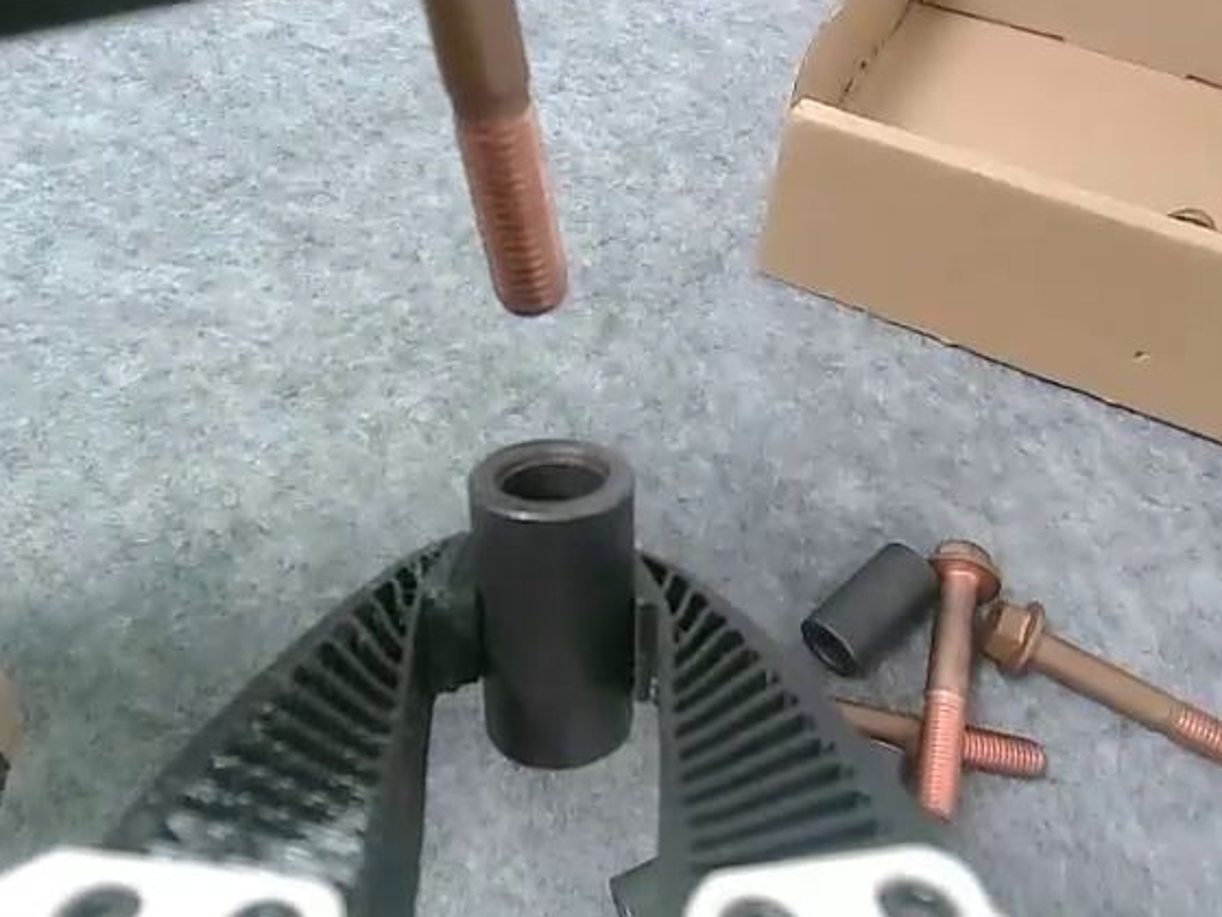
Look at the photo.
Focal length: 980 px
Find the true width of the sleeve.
18 millimetres
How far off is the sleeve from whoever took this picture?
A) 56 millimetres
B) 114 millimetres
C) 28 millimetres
B
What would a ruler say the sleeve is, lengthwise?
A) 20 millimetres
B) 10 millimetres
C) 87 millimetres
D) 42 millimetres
D
